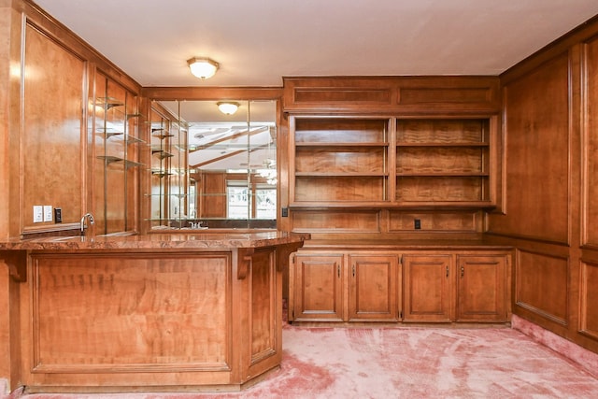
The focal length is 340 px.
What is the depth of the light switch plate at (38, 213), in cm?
235.9
